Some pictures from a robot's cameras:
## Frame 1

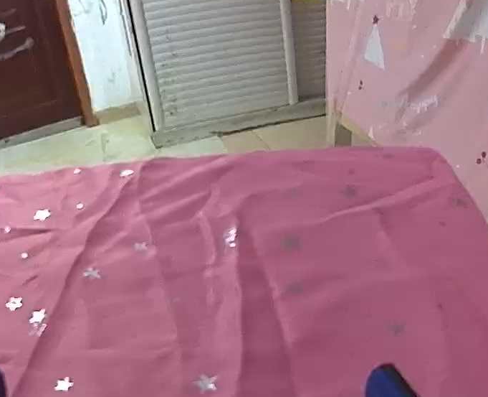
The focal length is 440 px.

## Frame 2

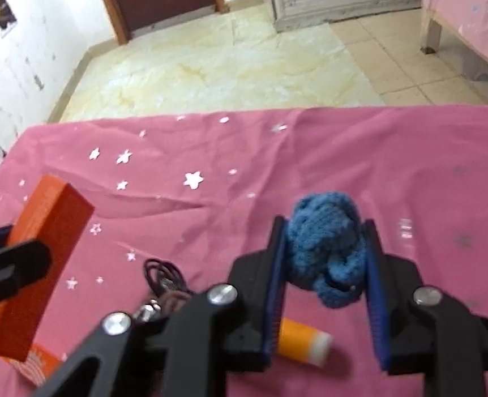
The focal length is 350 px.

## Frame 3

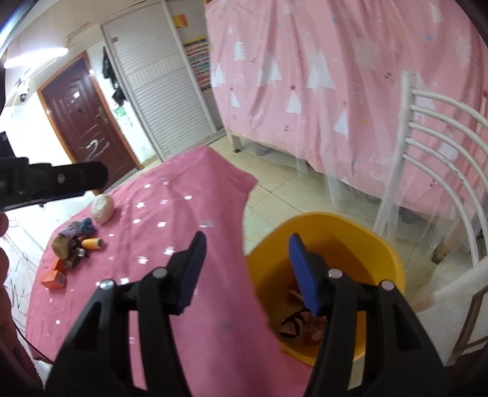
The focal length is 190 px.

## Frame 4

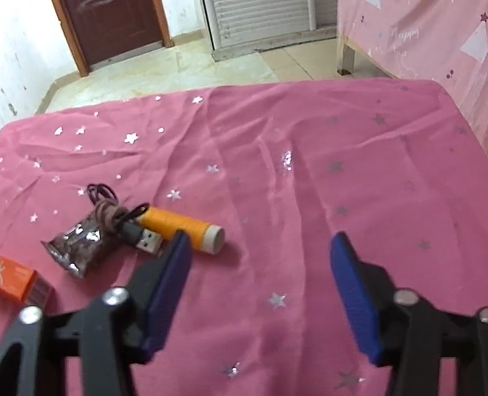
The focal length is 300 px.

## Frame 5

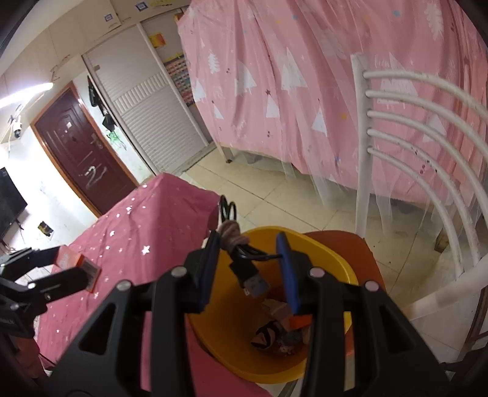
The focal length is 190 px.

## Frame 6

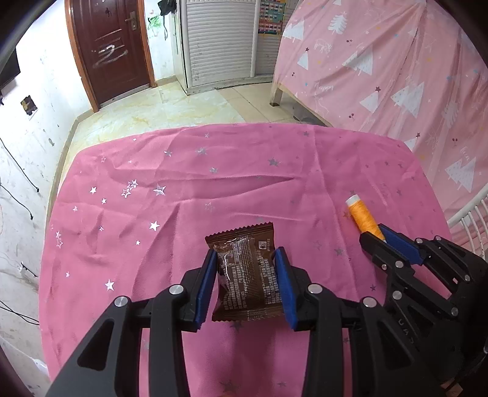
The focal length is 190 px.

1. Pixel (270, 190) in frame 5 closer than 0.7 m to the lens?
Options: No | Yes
No
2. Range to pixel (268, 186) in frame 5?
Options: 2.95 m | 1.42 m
1.42 m
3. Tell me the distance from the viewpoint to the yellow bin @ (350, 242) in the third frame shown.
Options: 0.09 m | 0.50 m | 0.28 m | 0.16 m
0.28 m
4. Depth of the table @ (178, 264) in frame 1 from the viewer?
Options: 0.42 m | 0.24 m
0.24 m
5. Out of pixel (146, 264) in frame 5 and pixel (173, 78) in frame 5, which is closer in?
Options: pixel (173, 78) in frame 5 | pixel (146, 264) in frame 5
pixel (146, 264) in frame 5
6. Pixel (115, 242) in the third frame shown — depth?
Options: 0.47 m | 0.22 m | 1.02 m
0.22 m
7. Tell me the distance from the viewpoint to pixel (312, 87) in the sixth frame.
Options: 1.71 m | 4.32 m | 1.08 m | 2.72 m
1.08 m
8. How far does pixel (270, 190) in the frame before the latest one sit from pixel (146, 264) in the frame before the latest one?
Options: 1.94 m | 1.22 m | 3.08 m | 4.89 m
1.22 m
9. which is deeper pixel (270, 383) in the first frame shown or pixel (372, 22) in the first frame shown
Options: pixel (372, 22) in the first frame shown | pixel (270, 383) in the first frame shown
pixel (372, 22) in the first frame shown
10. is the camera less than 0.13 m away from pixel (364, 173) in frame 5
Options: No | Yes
No
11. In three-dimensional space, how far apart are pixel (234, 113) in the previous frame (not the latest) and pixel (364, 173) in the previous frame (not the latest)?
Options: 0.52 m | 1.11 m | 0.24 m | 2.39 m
1.11 m
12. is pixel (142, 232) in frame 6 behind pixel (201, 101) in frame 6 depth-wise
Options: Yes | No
No
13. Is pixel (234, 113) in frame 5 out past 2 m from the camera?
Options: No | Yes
No
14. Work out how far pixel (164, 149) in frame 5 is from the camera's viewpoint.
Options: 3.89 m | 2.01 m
2.01 m
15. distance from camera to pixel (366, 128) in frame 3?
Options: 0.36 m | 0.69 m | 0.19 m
0.69 m
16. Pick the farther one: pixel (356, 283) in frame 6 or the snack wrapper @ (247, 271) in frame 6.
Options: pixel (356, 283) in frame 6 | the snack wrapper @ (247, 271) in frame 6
pixel (356, 283) in frame 6
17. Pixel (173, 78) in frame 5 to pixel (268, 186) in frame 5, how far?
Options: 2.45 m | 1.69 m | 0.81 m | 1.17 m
1.69 m
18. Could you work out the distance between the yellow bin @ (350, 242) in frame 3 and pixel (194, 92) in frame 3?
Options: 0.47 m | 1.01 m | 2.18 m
2.18 m
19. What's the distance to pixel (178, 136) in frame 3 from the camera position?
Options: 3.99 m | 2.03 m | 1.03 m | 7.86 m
2.03 m
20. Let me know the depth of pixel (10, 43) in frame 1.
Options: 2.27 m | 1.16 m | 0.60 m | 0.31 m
2.27 m
